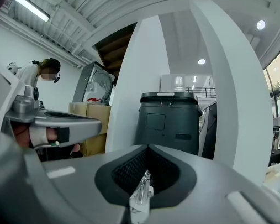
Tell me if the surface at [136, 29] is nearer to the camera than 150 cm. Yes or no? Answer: yes
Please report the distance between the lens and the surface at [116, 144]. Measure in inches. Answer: 29.5 in
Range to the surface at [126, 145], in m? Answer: 0.872 m
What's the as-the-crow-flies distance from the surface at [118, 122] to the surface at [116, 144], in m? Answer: 0.200 m
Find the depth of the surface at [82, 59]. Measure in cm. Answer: 201.4 cm
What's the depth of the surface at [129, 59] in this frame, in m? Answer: 0.807 m
